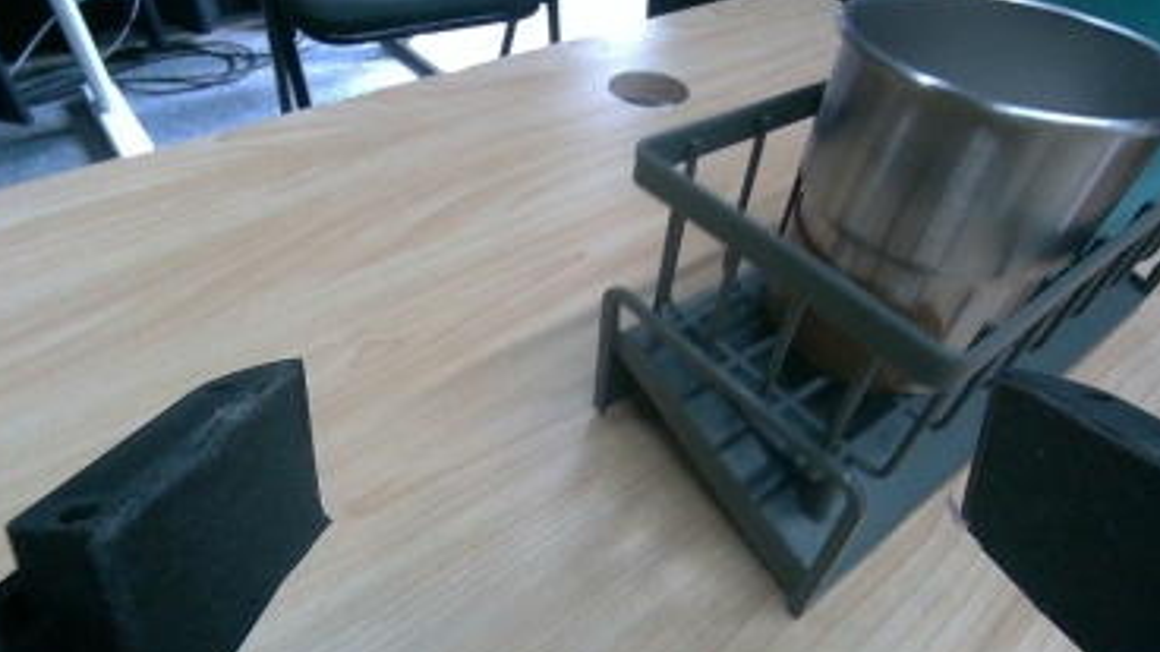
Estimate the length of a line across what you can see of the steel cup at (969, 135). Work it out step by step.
True size: about 6.9 cm
Edges: (843, 47), (1099, 226)
Apparent size = sqrt((1099 - 843)^2 + (226 - 47)^2) = 312 px
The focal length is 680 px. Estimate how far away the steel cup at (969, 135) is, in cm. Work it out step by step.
Depth = focal length * true size / apparent size = 680 * 6.9 / 312 = 15.0 cm
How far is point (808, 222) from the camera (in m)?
0.182
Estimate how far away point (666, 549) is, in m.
0.206
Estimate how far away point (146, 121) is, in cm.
148.8
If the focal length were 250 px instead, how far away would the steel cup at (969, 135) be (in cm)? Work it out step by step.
Depth = focal length * true size / apparent size = 250 * 6.9 / 312 = 5.5 cm
